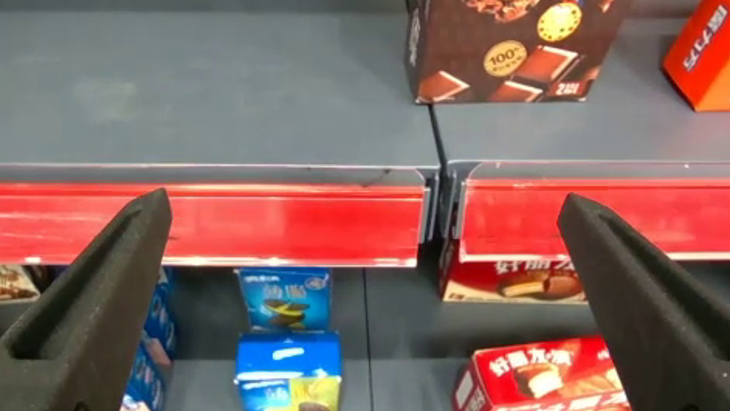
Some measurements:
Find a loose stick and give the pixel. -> Not in view
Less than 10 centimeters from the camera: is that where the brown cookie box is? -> No
